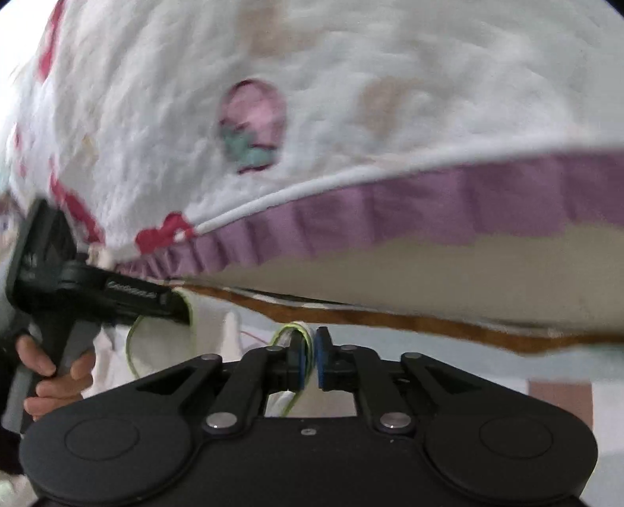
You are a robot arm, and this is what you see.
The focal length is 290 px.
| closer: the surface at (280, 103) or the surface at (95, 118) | the surface at (280, 103) |
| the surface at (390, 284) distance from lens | 9.2 in |
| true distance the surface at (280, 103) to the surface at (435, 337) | 8.8 in |
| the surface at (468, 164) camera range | 5.6 in |
